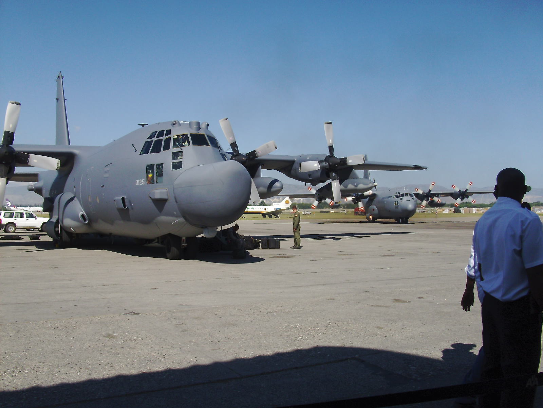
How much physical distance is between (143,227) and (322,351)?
951cm

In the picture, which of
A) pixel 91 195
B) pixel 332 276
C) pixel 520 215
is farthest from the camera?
pixel 91 195

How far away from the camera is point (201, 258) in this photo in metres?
14.5

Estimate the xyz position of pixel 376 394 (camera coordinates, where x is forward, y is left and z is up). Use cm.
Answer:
(396, -93, -169)

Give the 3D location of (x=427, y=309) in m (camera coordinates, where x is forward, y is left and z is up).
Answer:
(7.23, -2.52, -1.70)

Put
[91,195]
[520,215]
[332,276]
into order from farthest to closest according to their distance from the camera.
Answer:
[91,195] → [332,276] → [520,215]

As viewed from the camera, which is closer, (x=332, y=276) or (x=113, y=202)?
(x=332, y=276)

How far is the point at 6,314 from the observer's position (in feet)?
21.8

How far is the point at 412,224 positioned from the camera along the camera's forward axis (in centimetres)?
4394

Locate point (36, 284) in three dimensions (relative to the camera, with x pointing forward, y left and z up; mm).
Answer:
(9414, 4947, -1682)

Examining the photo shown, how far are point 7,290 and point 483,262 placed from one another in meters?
8.49

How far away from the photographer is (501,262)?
3314mm

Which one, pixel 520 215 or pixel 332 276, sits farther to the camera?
pixel 332 276

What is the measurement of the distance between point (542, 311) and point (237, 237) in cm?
1218

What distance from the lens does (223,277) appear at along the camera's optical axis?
1033 centimetres

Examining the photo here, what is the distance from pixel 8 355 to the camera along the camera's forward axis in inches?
190

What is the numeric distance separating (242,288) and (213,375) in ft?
15.3

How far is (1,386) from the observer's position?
13.3 feet

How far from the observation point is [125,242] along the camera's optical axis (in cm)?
2127

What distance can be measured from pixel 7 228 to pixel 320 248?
27.3 metres

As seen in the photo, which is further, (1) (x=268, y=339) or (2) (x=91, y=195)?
(2) (x=91, y=195)

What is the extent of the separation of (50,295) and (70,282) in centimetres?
159

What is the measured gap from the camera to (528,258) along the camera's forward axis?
10.4 ft
